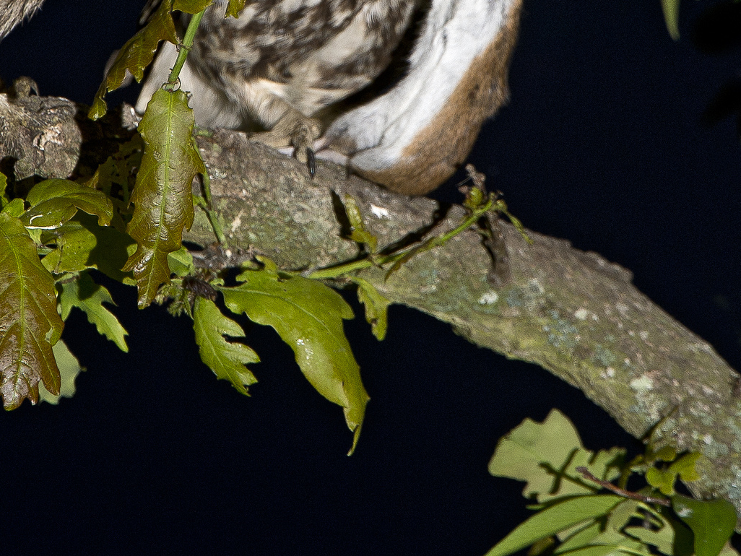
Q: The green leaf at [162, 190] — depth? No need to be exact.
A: About 60 centimetres.
